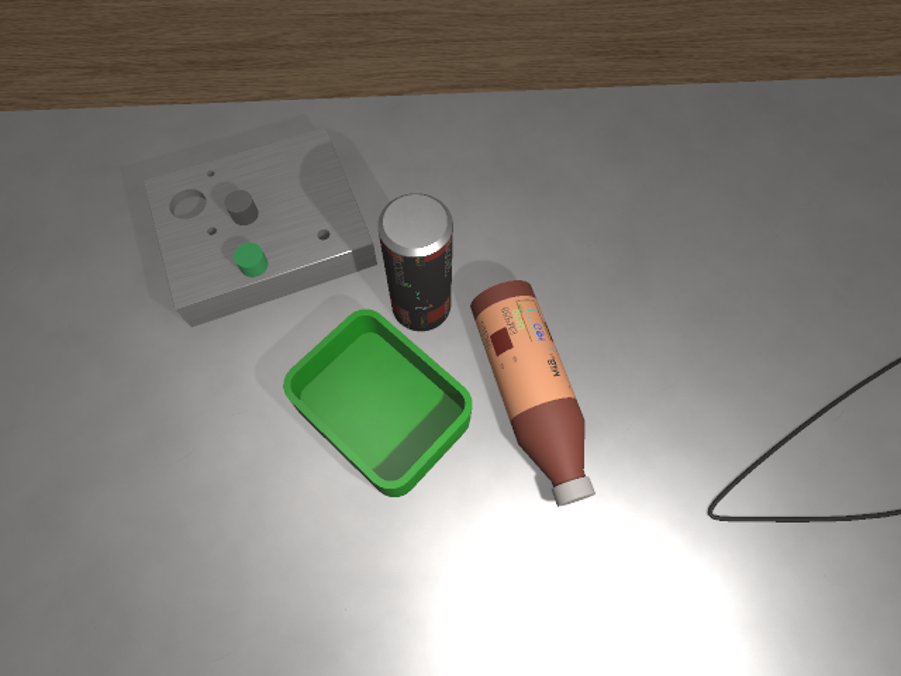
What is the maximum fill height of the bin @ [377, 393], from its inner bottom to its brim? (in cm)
3.5
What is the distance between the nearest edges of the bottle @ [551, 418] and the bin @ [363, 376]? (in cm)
2.5
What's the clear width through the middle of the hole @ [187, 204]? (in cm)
3.3
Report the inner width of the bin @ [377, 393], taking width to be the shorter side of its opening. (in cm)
8.9
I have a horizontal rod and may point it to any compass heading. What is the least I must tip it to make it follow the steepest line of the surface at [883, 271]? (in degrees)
0
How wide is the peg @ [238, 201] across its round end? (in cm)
2.4
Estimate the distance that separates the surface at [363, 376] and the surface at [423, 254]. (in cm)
14.3
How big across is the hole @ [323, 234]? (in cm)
1.1
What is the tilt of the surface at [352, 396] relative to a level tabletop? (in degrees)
0
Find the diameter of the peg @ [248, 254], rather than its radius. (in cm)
2.4
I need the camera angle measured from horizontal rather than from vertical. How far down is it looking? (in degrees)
67
